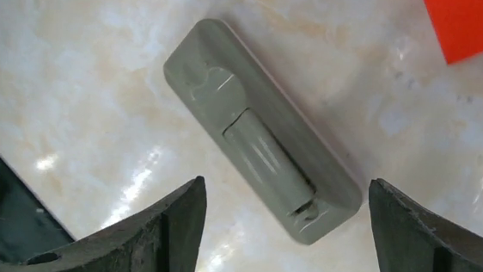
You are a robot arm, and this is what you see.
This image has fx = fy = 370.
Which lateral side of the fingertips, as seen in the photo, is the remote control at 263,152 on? Left.
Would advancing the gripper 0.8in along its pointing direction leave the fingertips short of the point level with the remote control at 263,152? Yes.
